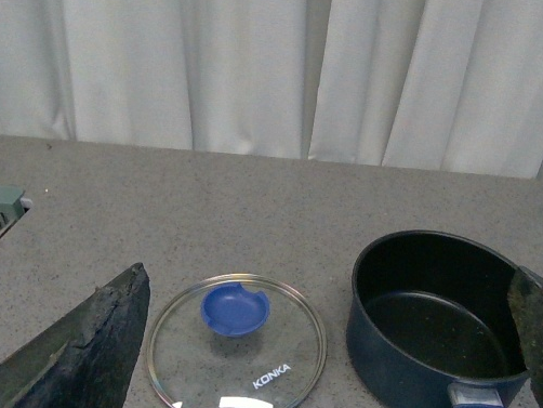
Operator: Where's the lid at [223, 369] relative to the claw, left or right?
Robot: left
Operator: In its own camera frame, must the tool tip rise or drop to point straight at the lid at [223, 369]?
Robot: down
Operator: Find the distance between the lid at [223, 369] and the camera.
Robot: approximately 387 millimetres
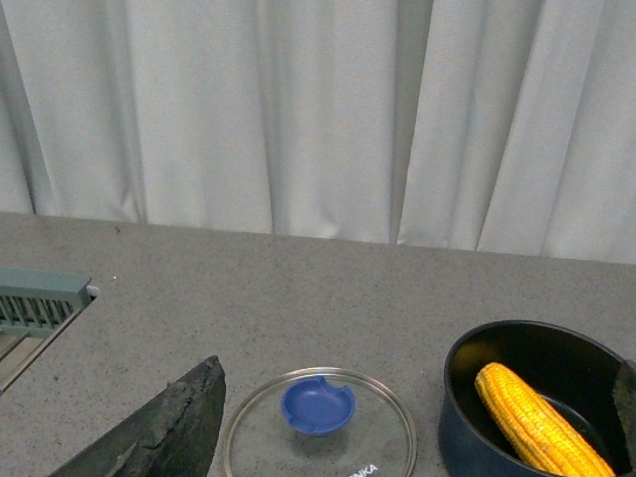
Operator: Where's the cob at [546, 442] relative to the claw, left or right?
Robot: right
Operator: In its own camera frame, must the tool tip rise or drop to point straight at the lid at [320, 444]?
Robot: down
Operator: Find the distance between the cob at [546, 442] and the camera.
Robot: approximately 358 millimetres
